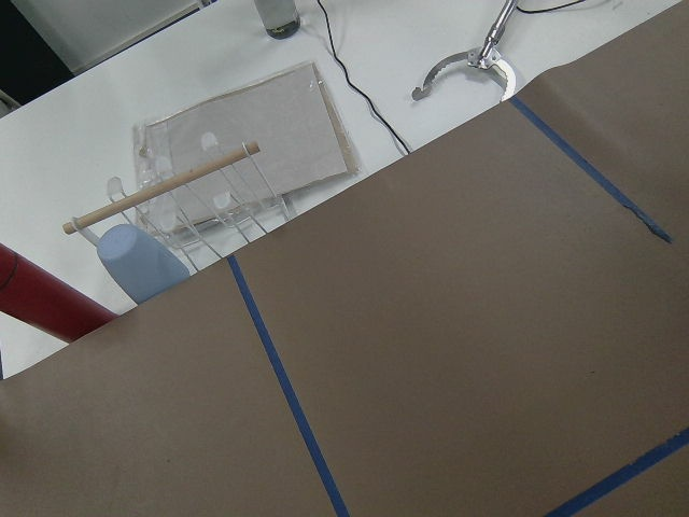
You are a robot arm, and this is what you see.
Prompt: Range to the point at x=402, y=165?
a: 2.753 metres b: 0.618 metres c: 1.673 metres d: 1.017 metres
Response: b

Prompt: Compare the depth of the point at x=401, y=139 and the point at x=202, y=373. Which is farther?
a: the point at x=202, y=373 b: the point at x=401, y=139
Response: b

Prompt: Which one is closer up, the point at x=263, y=335 or the point at x=416, y=484?
a: the point at x=416, y=484 b: the point at x=263, y=335
Response: a

Prompt: Is it the point at x=59, y=205 or the point at x=620, y=290 that's closer to the camera?
a: the point at x=620, y=290 b: the point at x=59, y=205
Response: a

Prompt: What is the direct line distance between the point at x=263, y=335 and the point at x=401, y=139?
a: 0.103 metres b: 0.250 metres c: 0.391 metres d: 0.160 metres
Response: c

